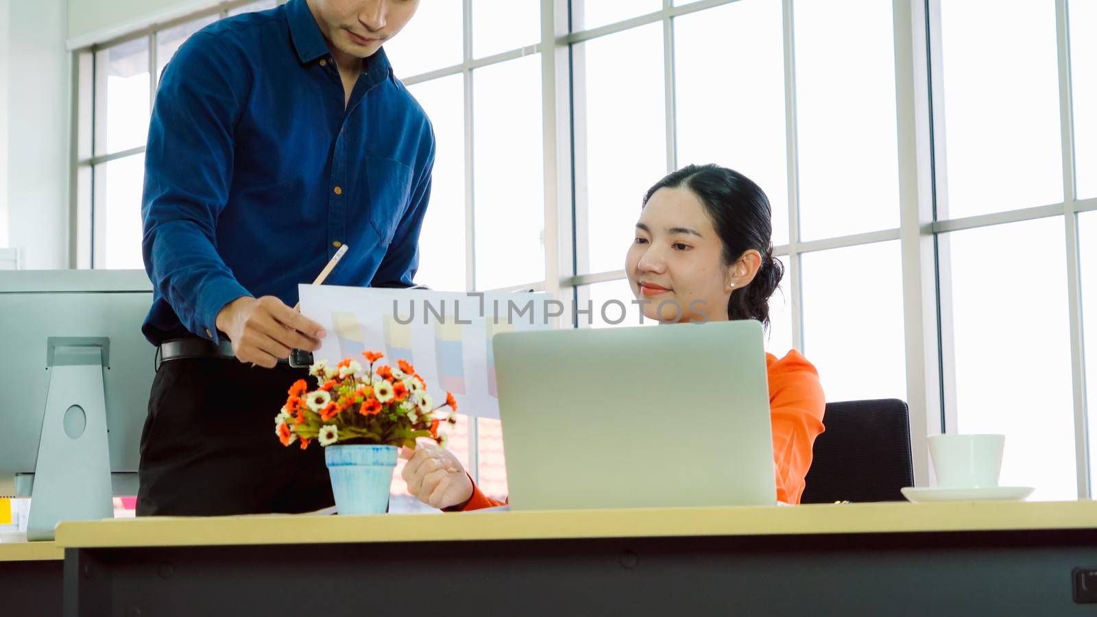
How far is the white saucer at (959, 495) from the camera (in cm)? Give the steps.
Edges: (903, 495), (1033, 492)
Real size ≈ 15.4 cm
Size in the image = √((1033 − 903)² + (495 − 492)²) = 130 px
Focal length ≈ 2630 px
Depth = focal length × real size ÷ size in the image = 2630 × 15.4 ÷ 130 = 311.6 cm
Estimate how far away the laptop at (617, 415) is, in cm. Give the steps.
Edges: (499, 412), (771, 412)
Real size ≈ 32.7 cm
Size in the image = 771 − 499 = 272 px
Depth = focal length × real size ÷ size in the image = 2630 × 32.7 ÷ 272 = 316.2 cm
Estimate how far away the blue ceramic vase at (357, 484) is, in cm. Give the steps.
Edges: (325, 463), (397, 463)
Real size ≈ 9.2 cm
Size in the image = 397 − 325 = 72 px
Depth = focal length × real size ÷ size in the image = 2630 × 9.2 ÷ 72 = 336.1 cm
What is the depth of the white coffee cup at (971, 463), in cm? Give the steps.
Edges: (930, 460), (1002, 460)
Real size ≈ 8.8 cm
Size in the image = 1002 − 930 = 72 px
Depth = focal length × real size ÷ size in the image = 2630 × 8.8 ÷ 72 = 321.4 cm
